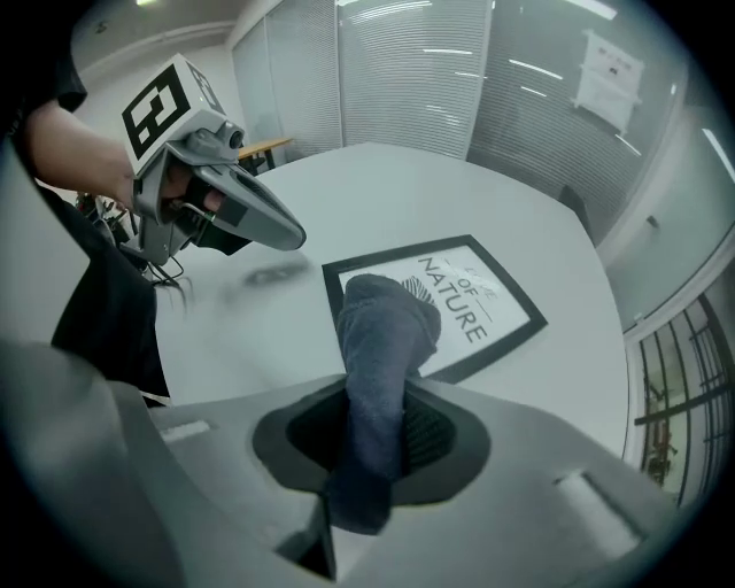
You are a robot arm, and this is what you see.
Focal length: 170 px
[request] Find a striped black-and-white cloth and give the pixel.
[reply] I don't see the striped black-and-white cloth anywhere in the frame.
[request] How far is the grey-blue cloth from me, looking through this camera in centimeters? Answer in a sentence.
[reply] The camera is 9.7 centimeters from the grey-blue cloth.
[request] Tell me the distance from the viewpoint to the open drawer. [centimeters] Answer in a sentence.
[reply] I can't find the open drawer in this picture.
